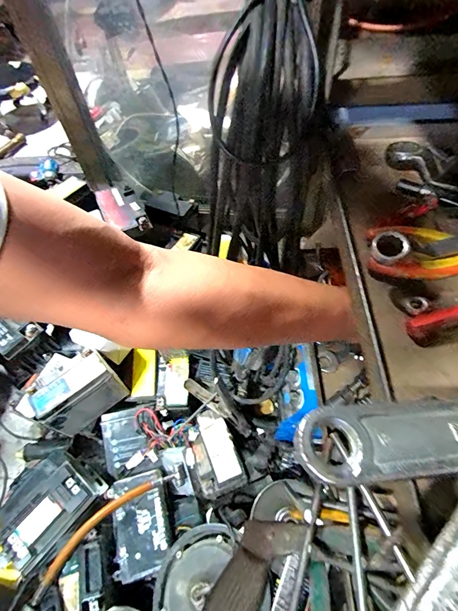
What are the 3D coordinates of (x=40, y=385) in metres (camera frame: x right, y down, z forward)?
(-0.332, 0.141, 0.576)

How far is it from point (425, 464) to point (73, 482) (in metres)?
0.60

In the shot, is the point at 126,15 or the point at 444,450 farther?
the point at 126,15

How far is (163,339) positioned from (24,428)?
26.69 inches

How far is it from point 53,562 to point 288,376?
468 mm

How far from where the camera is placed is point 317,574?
0.957 feet

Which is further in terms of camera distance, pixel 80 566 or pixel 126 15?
pixel 126 15

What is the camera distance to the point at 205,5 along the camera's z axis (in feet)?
4.88

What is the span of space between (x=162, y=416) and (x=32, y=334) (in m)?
0.32

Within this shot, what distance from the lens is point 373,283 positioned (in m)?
0.26

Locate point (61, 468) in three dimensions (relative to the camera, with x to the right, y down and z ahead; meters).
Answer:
(-0.299, 0.291, 0.585)

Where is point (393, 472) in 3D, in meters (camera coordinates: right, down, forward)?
(0.081, 0.082, 0.160)

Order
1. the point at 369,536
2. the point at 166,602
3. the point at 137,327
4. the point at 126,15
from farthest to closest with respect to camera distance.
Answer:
the point at 126,15 → the point at 166,602 → the point at 369,536 → the point at 137,327

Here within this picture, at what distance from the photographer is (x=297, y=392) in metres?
0.56

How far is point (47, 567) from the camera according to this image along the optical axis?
0.50 m

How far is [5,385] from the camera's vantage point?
792 millimetres

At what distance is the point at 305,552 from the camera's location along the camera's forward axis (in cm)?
29.5

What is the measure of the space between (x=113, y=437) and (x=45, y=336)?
0.26m

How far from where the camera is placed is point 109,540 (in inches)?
21.19

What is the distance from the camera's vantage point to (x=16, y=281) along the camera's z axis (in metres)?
0.20

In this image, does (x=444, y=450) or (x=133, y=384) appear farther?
(x=133, y=384)

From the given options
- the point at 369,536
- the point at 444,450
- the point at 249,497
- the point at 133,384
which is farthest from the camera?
the point at 133,384

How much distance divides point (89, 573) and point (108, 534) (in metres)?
0.05
